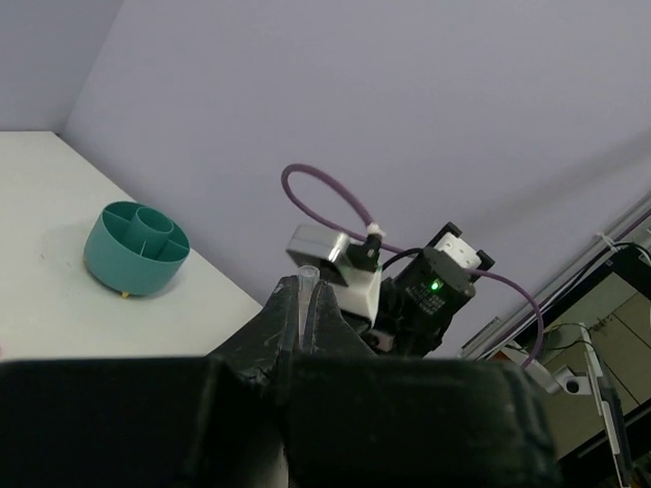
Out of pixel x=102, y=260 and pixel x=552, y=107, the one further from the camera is pixel x=552, y=107.
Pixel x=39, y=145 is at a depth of 813 millimeters.
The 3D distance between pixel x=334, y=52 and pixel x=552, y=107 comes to 395 millimeters.
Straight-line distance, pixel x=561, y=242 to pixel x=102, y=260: 791 millimeters.
